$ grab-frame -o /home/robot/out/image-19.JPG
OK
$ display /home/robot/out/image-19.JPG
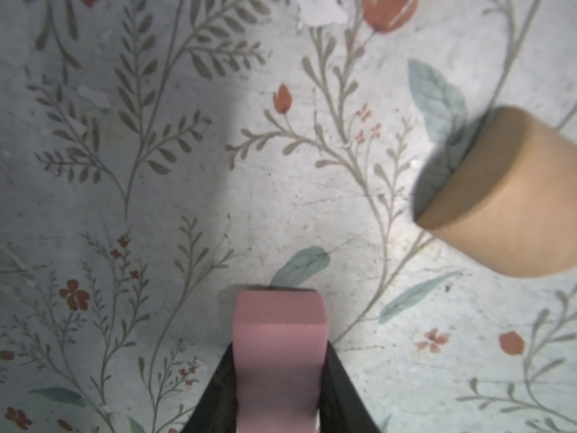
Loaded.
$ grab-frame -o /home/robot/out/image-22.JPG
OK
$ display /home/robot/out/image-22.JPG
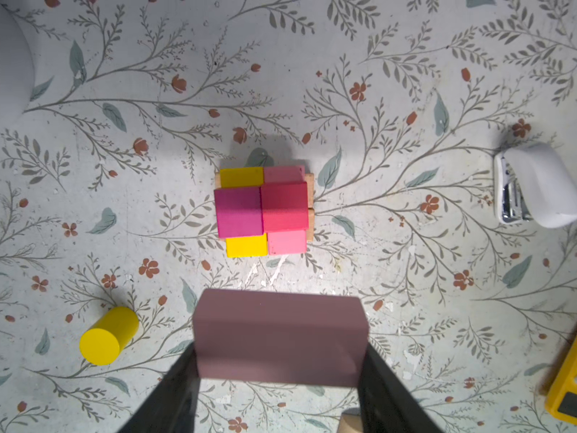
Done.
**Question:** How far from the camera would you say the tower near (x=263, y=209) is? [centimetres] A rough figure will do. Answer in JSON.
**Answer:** {"answer_cm": 16}

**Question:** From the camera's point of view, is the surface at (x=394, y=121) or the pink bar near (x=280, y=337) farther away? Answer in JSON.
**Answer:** {"answer": "surface at (x=394, y=121)"}

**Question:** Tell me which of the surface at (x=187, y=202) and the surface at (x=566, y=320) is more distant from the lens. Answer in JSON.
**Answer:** {"answer": "surface at (x=566, y=320)"}

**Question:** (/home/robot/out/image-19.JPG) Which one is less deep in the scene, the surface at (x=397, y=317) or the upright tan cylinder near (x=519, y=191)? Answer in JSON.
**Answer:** {"answer": "upright tan cylinder near (x=519, y=191)"}

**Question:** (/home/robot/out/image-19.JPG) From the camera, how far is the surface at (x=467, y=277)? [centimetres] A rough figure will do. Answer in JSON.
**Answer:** {"answer_cm": 8}

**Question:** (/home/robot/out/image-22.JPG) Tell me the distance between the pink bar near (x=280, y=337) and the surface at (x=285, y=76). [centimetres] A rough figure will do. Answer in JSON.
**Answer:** {"answer_cm": 17}

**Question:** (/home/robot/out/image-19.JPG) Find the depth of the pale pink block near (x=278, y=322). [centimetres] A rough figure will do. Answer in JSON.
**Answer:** {"answer_cm": 7}

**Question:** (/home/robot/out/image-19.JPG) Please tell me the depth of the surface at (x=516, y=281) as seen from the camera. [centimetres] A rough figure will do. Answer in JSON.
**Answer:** {"answer_cm": 8}

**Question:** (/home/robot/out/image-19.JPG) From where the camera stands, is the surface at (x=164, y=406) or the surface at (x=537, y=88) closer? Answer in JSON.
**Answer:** {"answer": "surface at (x=537, y=88)"}

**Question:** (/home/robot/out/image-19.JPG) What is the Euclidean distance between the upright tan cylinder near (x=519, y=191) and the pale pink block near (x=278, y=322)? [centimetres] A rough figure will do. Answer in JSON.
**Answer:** {"answer_cm": 7}

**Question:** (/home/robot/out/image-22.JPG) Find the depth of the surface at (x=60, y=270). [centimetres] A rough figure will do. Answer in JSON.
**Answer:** {"answer_cm": 20}

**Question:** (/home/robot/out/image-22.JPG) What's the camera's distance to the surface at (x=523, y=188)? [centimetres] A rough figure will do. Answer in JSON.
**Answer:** {"answer_cm": 19}

